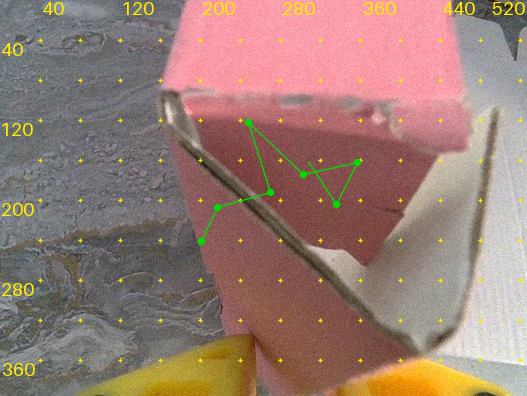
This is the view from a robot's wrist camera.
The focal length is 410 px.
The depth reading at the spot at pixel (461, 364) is 6.4 in.
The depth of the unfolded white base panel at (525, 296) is 7.1 in.
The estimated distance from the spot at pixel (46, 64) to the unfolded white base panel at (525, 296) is 10.1 in.
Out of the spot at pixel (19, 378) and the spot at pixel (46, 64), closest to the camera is the spot at pixel (19, 378).
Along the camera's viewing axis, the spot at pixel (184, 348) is 6.0 in out.
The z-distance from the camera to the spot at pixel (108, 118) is 7.7 in.
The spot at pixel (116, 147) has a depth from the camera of 7.5 in.
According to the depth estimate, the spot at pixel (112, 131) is 7.6 in from the camera.
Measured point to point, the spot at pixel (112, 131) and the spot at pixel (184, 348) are 4.1 in apart.
